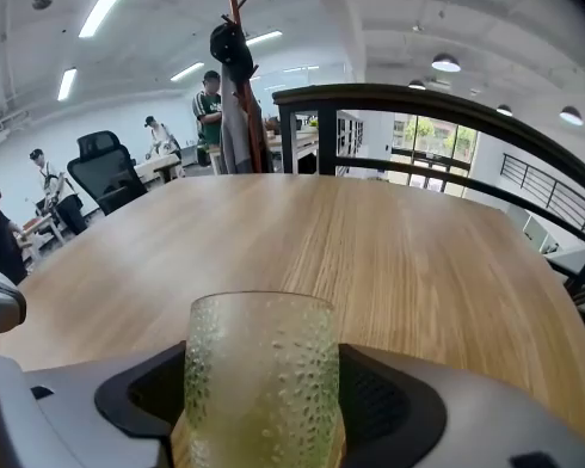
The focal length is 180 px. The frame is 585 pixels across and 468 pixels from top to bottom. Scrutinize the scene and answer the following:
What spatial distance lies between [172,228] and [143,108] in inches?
240.73

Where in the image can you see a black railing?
(453,110)

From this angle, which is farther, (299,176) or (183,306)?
(299,176)

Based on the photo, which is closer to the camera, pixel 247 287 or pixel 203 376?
pixel 203 376

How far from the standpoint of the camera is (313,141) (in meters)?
1.930

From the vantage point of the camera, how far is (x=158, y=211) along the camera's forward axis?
0.384 metres

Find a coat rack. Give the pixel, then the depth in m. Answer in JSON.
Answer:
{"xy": [257, 128], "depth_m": 0.853}

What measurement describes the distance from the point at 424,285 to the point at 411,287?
1.8 centimetres

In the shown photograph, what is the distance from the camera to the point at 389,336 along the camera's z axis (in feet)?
0.424

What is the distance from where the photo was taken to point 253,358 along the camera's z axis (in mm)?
64

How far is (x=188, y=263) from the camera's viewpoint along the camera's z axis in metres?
0.211

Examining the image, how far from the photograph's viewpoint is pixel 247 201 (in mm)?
381

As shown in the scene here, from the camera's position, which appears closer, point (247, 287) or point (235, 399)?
point (235, 399)

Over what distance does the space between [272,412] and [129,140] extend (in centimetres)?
611.1

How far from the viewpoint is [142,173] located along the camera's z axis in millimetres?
2586

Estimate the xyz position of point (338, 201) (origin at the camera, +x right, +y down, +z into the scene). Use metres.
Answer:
(0.092, -0.066, 0.359)

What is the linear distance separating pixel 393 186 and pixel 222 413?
0.522 metres

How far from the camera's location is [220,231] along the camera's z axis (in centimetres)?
27.8

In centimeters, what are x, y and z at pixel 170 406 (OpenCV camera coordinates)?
(-5.8, 8.6, 5.2)
